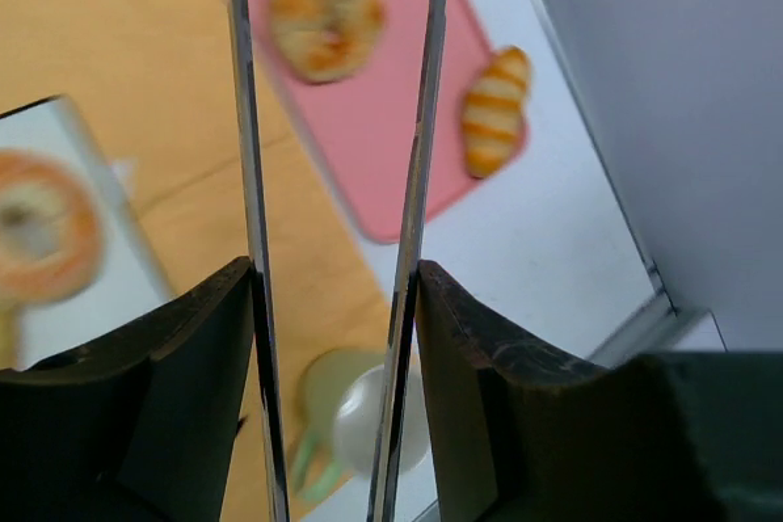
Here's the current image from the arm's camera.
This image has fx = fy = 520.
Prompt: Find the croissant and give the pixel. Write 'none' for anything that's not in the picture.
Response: 495,112

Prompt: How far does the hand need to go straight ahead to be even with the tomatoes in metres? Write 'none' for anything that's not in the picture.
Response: none

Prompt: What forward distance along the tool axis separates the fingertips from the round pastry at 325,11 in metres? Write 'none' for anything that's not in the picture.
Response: 0.311 m

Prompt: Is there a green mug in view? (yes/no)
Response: yes

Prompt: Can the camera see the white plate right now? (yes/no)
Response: yes

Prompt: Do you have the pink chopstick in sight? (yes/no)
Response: no

